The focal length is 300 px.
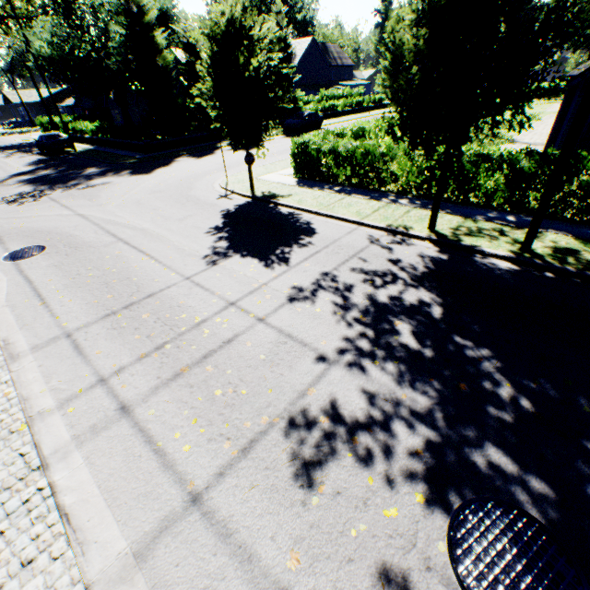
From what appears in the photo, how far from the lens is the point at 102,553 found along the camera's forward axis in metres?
3.02

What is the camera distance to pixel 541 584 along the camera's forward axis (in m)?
2.66

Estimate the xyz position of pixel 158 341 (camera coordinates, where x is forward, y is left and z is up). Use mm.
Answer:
(5605, 2601, -885)

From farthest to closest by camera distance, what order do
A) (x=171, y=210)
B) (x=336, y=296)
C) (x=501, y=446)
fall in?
(x=171, y=210), (x=336, y=296), (x=501, y=446)

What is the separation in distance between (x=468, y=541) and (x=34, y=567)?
14.2 ft

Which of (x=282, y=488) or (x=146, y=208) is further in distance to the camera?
(x=146, y=208)

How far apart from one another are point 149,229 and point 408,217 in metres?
8.93

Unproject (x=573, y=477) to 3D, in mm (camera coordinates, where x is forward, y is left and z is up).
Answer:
(3342, -3159, -2073)

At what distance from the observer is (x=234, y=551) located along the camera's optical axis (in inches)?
117

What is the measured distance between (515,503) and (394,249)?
240 inches

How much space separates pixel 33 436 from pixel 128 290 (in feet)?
12.1

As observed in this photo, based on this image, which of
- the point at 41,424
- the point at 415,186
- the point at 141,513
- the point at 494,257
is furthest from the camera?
the point at 415,186

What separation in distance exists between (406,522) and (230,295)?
16.7ft

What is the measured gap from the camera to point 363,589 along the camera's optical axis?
8.87ft

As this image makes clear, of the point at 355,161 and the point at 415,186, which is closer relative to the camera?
the point at 415,186

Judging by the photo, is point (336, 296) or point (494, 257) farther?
point (494, 257)

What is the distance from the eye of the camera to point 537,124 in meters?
24.7

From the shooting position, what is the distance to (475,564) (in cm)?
280

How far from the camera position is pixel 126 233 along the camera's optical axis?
403 inches

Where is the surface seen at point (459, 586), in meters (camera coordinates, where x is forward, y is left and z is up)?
(2.68, -1.50, -2.65)

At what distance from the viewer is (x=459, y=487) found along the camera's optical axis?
131 inches

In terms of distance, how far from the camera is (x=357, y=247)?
27.5 ft

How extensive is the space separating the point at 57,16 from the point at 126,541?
3319 cm
